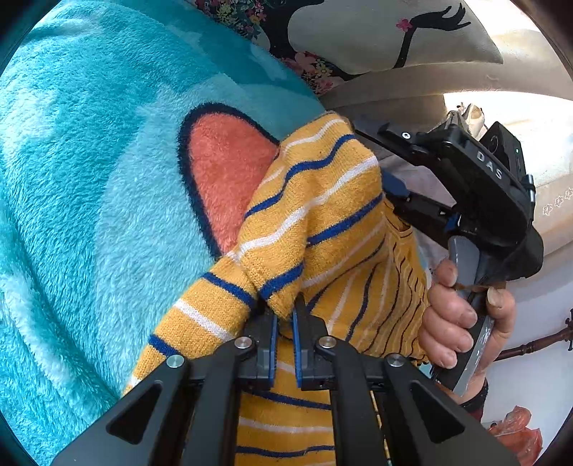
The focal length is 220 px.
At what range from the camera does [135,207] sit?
3.42 inches

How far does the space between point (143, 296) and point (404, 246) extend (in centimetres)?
34.0

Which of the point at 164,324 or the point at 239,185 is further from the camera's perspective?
the point at 239,185

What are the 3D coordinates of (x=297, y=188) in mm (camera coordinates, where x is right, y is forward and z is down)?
(6, 114, -28)

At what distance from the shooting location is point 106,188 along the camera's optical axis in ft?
0.251

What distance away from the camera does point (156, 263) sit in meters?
0.090

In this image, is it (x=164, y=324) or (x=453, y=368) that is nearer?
(x=164, y=324)

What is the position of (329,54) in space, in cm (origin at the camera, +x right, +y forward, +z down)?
(4.8, 17.2, -20.2)

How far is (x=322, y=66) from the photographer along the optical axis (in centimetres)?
20.0

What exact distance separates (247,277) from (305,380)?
5.6 centimetres

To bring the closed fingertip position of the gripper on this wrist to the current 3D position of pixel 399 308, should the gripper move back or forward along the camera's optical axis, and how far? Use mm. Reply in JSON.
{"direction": "forward", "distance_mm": 69}

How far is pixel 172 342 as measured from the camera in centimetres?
7.7

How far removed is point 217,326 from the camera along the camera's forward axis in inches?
3.43

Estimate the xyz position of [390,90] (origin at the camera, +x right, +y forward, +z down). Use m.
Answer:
(0.154, 0.238, -0.220)

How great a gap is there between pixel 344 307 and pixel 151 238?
125 millimetres

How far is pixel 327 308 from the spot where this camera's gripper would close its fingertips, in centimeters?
2.9

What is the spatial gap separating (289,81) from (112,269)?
259 millimetres

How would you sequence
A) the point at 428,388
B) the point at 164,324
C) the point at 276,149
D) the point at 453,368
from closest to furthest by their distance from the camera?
the point at 428,388 → the point at 164,324 → the point at 453,368 → the point at 276,149

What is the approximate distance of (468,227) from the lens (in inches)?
4.94

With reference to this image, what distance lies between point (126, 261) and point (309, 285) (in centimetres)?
9.5

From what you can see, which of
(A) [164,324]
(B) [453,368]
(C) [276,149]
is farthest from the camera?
(C) [276,149]

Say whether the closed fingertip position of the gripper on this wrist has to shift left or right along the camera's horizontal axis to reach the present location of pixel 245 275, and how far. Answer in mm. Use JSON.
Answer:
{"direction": "left", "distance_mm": 19}

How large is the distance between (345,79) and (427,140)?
0.612 feet

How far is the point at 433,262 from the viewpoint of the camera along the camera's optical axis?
43.0 centimetres

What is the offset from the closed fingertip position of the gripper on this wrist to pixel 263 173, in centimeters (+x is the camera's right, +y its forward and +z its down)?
(-1.5, 2.1, -8.3)

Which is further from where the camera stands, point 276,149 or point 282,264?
point 276,149

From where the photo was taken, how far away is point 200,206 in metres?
0.113
